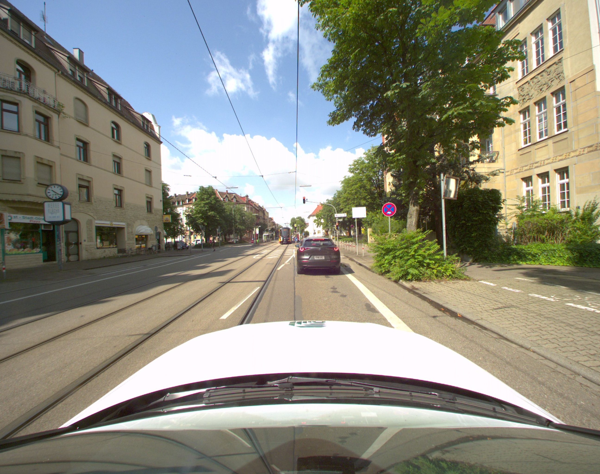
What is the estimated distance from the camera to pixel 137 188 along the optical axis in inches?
1040

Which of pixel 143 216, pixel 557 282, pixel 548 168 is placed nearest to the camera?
pixel 557 282

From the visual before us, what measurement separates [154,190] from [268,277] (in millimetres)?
29054

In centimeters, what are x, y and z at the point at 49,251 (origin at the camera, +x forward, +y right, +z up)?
(1703, -1930, -116)

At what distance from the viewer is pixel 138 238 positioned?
31.3 meters

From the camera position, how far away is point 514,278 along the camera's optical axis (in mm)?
6431

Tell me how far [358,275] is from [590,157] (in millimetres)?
12405

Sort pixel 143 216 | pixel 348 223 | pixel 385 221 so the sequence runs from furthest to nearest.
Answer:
pixel 348 223 → pixel 143 216 → pixel 385 221

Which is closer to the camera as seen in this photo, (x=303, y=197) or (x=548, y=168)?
(x=548, y=168)

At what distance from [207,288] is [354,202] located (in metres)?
30.7

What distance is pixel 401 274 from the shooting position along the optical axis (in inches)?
299

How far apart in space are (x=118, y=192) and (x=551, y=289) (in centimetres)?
3234

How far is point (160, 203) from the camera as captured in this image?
102 ft

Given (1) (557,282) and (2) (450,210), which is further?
(2) (450,210)

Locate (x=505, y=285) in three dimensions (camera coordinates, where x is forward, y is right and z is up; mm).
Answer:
(5922, 5311, -1285)

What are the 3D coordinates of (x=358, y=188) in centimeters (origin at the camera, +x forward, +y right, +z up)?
(3359, 818, 696)

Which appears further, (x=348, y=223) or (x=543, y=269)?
(x=348, y=223)

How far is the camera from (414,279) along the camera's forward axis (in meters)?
7.25

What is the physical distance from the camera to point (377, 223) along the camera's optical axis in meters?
21.4

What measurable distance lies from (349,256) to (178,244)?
93.3ft

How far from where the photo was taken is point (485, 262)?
9.33 metres

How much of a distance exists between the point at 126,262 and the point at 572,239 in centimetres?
2841

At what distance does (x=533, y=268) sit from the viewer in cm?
766
